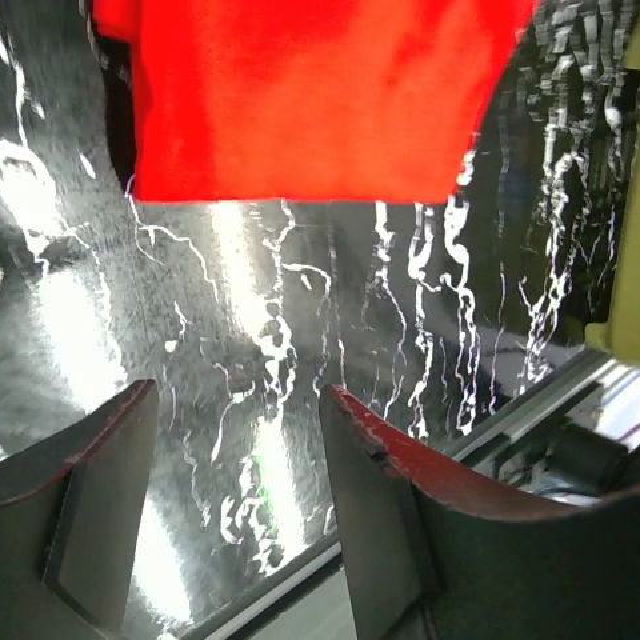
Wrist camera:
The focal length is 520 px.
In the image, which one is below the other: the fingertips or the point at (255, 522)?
The point at (255, 522) appears below the fingertips in the image.

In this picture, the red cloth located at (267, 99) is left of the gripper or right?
I'd say right.

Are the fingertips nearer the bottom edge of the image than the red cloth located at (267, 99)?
Yes.

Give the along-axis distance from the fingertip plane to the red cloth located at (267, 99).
12.9cm along the approach axis.

